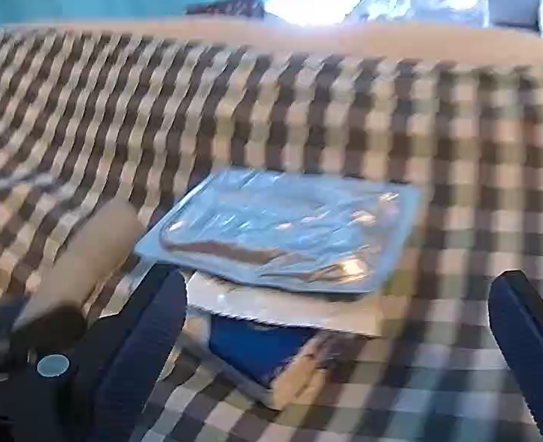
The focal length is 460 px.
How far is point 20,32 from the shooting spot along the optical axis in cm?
30.4

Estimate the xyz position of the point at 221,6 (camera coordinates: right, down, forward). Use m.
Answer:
(-0.197, -0.755, 1.537)

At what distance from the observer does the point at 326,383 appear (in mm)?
136

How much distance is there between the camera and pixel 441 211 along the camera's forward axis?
0.537 feet

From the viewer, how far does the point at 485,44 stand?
21.1 centimetres

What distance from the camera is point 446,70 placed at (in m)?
0.196

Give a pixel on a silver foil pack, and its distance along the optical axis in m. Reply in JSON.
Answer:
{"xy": [283, 230], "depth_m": 0.162}

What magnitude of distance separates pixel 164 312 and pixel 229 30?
224 millimetres

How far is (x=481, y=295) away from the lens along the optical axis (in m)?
0.141

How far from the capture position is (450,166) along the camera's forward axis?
171 millimetres

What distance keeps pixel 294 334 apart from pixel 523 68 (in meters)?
0.157

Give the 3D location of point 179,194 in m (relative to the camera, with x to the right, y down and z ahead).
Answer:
(-0.043, -0.011, 0.214)

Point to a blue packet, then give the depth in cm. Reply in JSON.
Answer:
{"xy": [265, 347], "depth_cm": 13.6}

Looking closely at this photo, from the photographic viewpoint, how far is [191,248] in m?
0.167

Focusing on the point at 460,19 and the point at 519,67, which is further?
the point at 460,19

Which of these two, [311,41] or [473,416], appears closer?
[473,416]

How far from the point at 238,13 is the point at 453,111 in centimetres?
153.5

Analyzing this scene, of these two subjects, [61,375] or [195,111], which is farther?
[195,111]

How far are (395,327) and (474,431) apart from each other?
0.045 meters
